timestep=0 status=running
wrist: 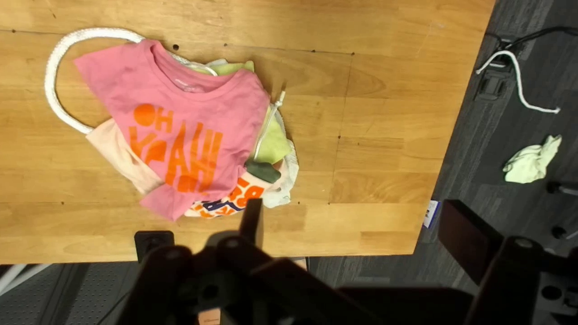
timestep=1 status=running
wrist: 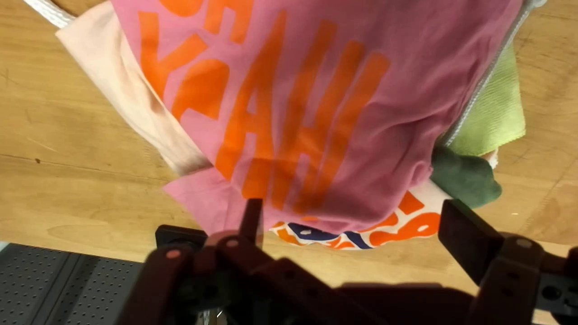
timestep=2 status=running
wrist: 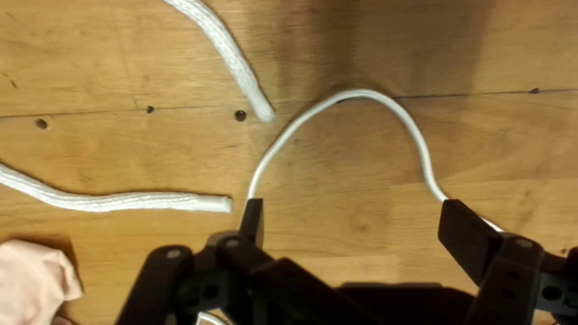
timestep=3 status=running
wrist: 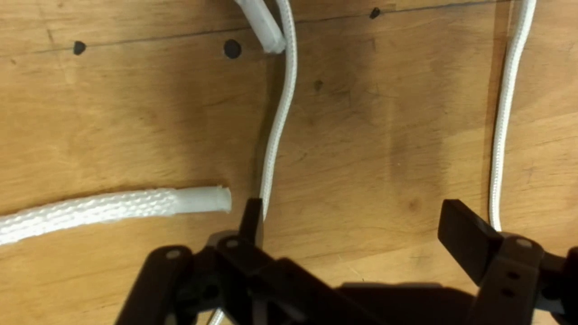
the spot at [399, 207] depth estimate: 22.4 cm.
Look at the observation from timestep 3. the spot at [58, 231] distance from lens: 18.1 cm.
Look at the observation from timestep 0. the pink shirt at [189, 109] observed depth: 51.4 cm.
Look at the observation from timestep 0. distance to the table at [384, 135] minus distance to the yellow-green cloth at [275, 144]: 10.2 cm.
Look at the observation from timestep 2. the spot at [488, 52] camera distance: 23.8 cm.
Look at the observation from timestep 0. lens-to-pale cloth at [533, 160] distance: 185.1 cm.
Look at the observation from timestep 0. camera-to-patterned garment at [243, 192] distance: 56.2 cm.
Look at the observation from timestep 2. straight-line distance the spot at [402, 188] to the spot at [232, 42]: 18.4 cm.
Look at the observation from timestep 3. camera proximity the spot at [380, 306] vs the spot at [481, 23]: The spot at [380, 306].
